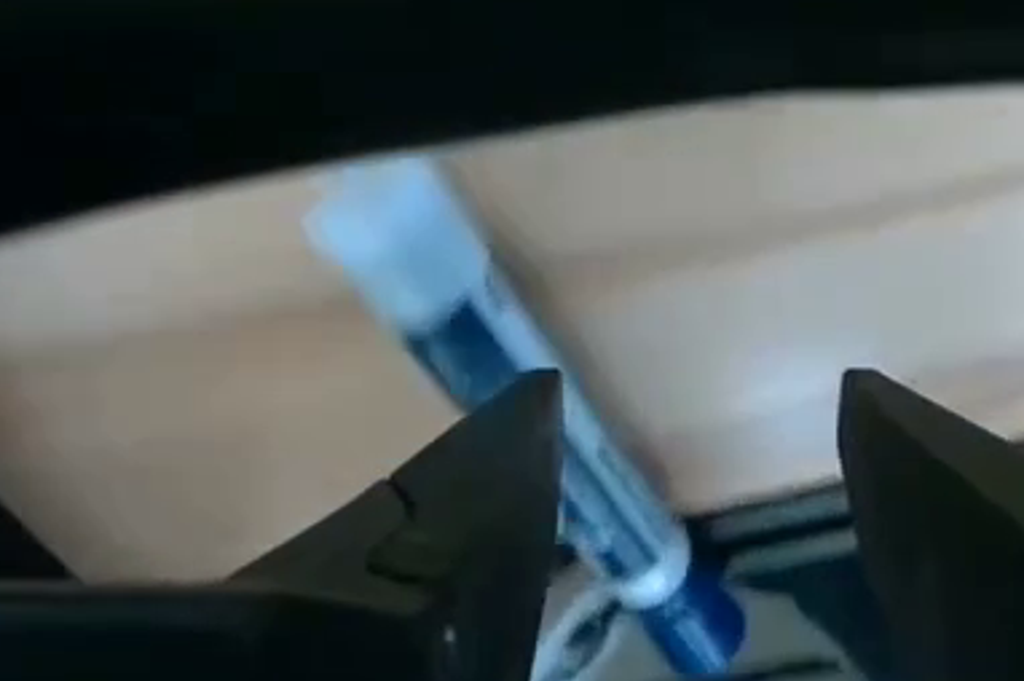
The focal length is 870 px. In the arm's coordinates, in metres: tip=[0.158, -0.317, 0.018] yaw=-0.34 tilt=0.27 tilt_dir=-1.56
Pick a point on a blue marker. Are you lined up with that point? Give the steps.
Blue marker: pixel (392, 229)
Going straight down, the gripper lands at: (674, 272)
Offset right in the picture: about -0.040 m
Offset up in the picture: about 0.012 m
Picture right, in the arm's axes = (cos(yaw), sin(yaw)) = (cos(-0.34), sin(-0.34)) = (0.943, -0.333)
Picture up, in the arm's axes = (-sin(yaw), cos(yaw)) = (0.333, 0.943)
Move = offset right * picture right + offset up * picture up = -0.040 * (0.943, -0.333) + 0.012 * (0.333, 0.943) = (-0.034, 0.025) m
Goal = tip + move = (0.158, -0.317) + (-0.034, 0.025) = (0.124, -0.292) m
Length of the move = sqrt((-0.034)^2 + 0.025^2) = 0.042 m
Lined up (within 0.02 m)? 0.042 >= 0.02, so no
